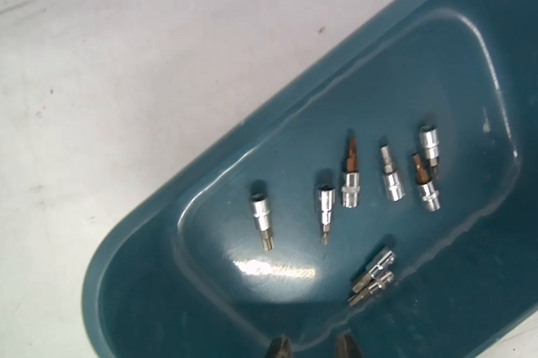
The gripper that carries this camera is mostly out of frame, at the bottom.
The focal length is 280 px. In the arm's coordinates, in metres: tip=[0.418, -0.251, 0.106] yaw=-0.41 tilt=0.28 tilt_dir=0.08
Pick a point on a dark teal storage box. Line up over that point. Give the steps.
Dark teal storage box: pixel (504, 50)
Spot straight below the gripper: (265, 231)
Offset right in the picture ~ 0.138 m
Offset up in the picture ~ 0.095 m
Picture right, in the arm's axes = (cos(yaw), sin(yaw)) = (cos(-0.41), sin(-0.41)) = (0.917, -0.399)
Picture up, in the arm's axes = (-sin(yaw), cos(yaw)) = (0.399, 0.917)
Move = offset right * picture right + offset up * picture up = 0.138 * (0.917, -0.399) + 0.095 * (0.399, 0.917) = (0.164, 0.032) m
Target = tip + move = (0.418, -0.251) + (0.164, 0.032) = (0.582, -0.219) m
Length of the move = sqrt(0.164**2 + 0.032**2) = 0.167 m
Lined up before moving (within 0.02 m)? 0.167 >= 0.02, so no
